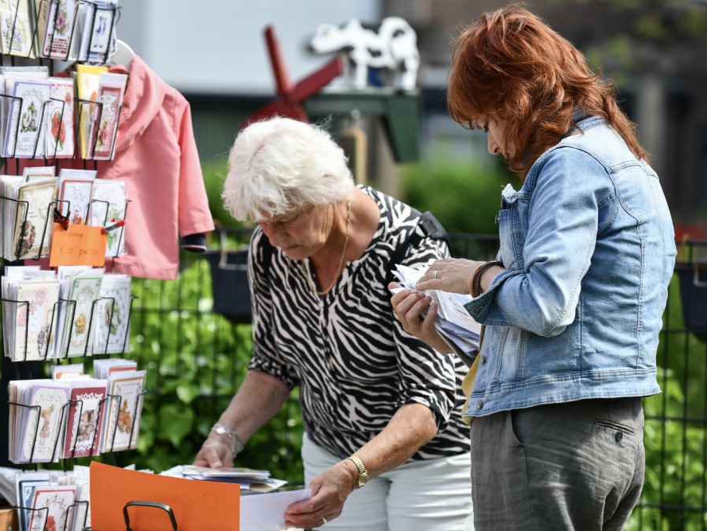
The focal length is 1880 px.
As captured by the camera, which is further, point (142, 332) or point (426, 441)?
point (142, 332)

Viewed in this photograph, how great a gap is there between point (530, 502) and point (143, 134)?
239 centimetres

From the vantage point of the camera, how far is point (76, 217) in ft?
16.6

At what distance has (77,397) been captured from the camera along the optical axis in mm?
5000

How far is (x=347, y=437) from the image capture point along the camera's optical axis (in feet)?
18.4

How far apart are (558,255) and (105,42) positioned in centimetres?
214

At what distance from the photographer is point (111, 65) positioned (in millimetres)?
5578

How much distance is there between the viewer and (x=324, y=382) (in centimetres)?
557

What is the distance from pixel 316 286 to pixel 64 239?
856 mm

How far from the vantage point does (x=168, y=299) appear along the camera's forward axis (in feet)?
31.6

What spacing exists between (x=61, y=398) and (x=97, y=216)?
552 mm

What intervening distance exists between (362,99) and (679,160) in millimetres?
31133

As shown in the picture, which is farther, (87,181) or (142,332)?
(142,332)

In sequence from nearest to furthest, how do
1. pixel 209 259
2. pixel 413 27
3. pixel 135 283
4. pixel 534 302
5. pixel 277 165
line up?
pixel 534 302, pixel 277 165, pixel 209 259, pixel 135 283, pixel 413 27

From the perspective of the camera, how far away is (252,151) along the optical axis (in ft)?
16.9

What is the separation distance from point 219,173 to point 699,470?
3.58m

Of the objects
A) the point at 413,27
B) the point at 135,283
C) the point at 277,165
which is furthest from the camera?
the point at 413,27

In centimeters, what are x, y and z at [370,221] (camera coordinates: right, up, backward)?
(5, 13, -541)

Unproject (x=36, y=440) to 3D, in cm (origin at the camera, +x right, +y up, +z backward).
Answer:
(-83, -46, -493)

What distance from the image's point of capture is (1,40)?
4.84 meters

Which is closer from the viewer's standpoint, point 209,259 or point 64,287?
point 64,287

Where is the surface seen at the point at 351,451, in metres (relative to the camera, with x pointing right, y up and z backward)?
(0.00, -0.56, -5.61)

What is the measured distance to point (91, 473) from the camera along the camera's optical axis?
454 cm
